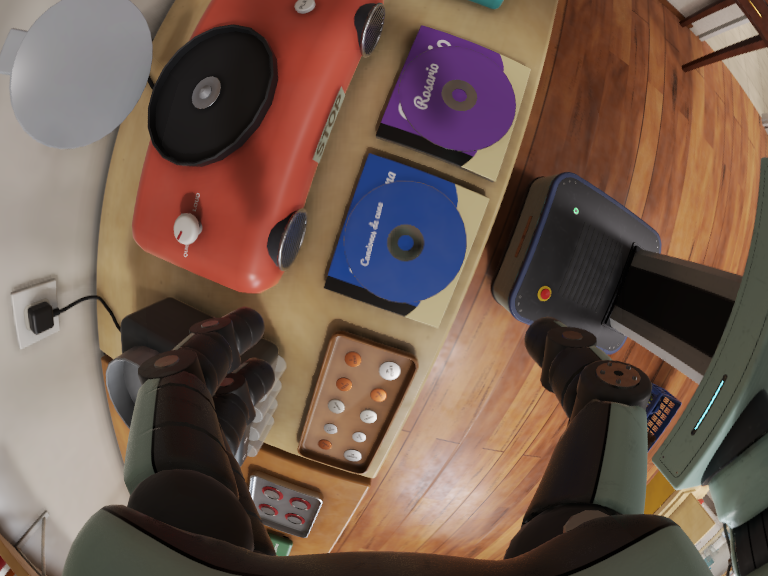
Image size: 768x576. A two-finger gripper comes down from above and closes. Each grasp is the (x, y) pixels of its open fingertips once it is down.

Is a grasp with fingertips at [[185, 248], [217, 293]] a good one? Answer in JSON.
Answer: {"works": false, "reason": "misses"}

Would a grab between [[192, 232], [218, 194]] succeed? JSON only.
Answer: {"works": false, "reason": "finger_hits_object"}

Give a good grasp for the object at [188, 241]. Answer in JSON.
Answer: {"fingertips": [[193, 199], [197, 254]]}

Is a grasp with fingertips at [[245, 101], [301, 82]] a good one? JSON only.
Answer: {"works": true}

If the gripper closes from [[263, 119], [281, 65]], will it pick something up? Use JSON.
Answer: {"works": false, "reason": "too_narrow"}

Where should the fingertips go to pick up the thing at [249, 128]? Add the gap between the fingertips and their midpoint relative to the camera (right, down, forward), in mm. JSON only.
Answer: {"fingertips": [[164, 169], [177, 144]], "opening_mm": 27, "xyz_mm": [-193, -118, 209]}

